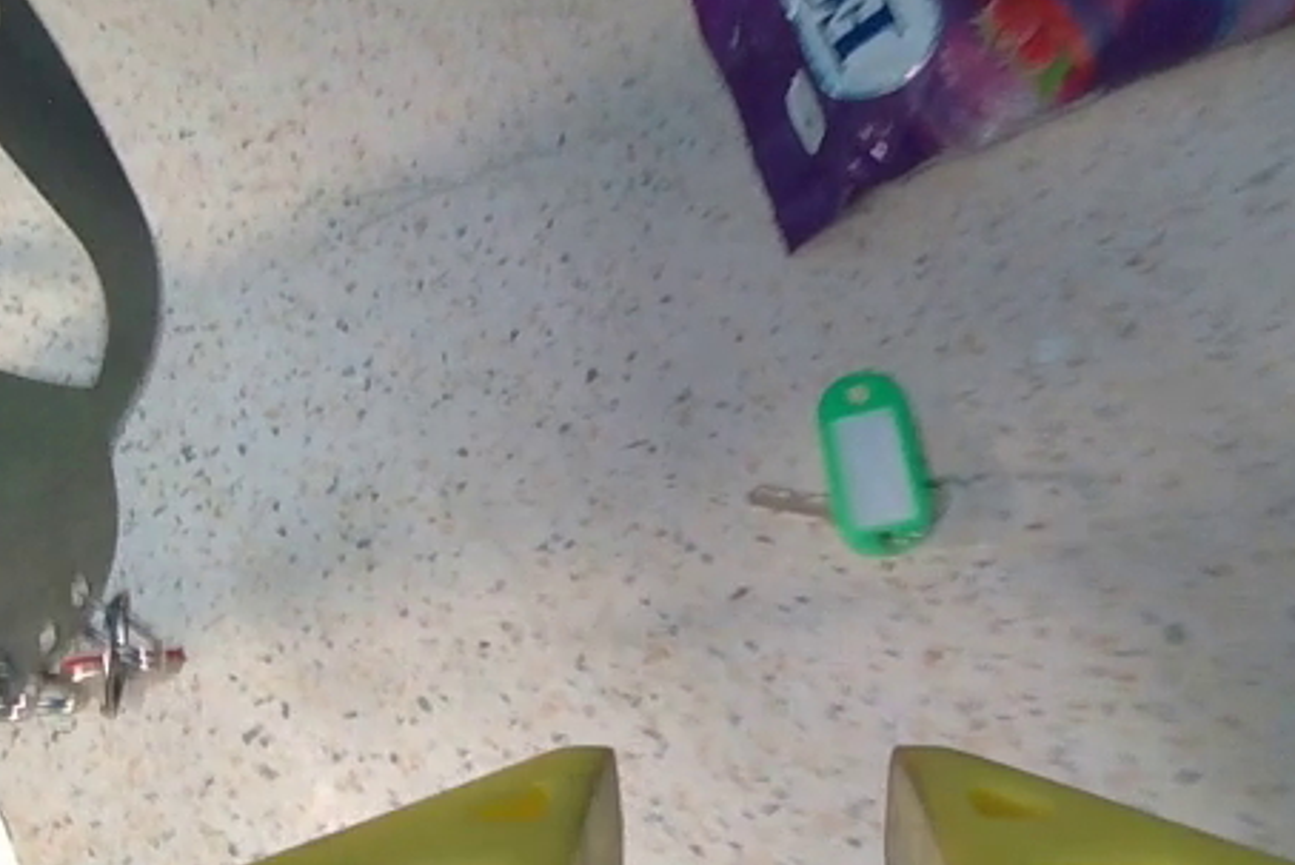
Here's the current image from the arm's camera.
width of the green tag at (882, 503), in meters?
0.023 m
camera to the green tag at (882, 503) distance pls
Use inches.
Around 10.3 in.
